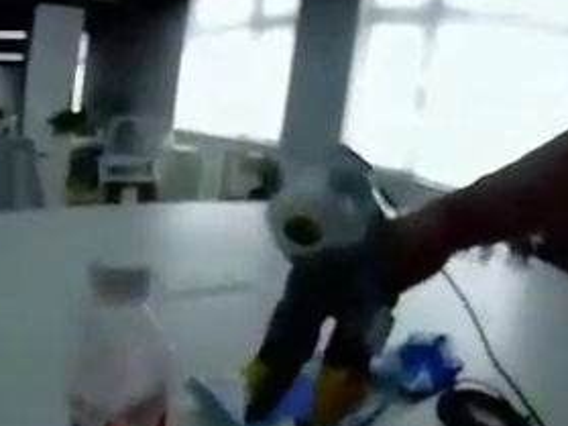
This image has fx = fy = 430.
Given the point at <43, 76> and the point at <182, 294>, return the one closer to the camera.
That would be the point at <182, 294>.
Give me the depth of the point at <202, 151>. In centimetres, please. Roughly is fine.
Depth: 401 cm.
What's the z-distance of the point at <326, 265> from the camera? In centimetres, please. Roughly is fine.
That's 32 cm.
